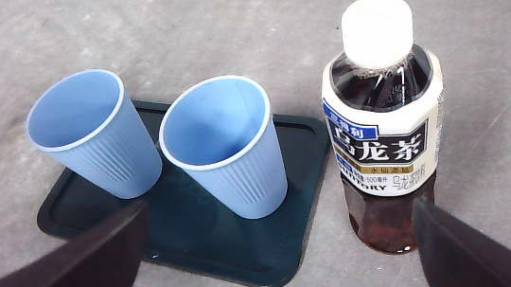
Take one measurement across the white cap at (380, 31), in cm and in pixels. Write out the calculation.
Real span ≈ 2.9 cm
Opposite edges: (343, 33), (412, 30)
Span in the image = √((412 - 343)² + (33 - 30)²) = 69 px
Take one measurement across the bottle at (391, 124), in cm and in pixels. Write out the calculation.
Real span ≈ 5.7 cm
Opposite edges: (327, 124), (441, 124)
Span in the image = 441 - 327 = 114 px
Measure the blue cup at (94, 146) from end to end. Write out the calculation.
Real span ≈ 11.6 cm
Opposite edges: (60, 81), (120, 197)
Span in the image = √((120 - 60)² + (197 - 81)²) = 131 px
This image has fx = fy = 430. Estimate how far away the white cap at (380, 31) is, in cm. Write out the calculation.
Distance = focal length · real span / span in the image = 430 · 2.9 / 69 = 18.1 cm
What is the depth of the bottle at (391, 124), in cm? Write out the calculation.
Distance = focal length · real span / span in the image = 430 · 5.7 / 114 = 21.5 cm
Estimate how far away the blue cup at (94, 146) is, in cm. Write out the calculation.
Distance = focal length · real span / span in the image = 430 · 11.6 / 131 = 38.1 cm
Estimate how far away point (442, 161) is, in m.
0.36
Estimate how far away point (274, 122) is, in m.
0.42
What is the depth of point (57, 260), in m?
0.09
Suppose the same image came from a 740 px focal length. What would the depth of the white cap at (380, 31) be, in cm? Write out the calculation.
Distance = focal length · real span / span in the image = 740 · 2.9 / 69 = 31.1 cm
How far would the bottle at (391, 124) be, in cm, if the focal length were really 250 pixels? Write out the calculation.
Distance = focal length · real span / span in the image = 250 · 5.7 / 114 = 12.5 cm
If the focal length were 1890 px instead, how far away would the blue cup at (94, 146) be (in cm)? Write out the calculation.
Distance = focal length · real span / span in the image = 1890 · 11.6 / 131 = 167.4 cm
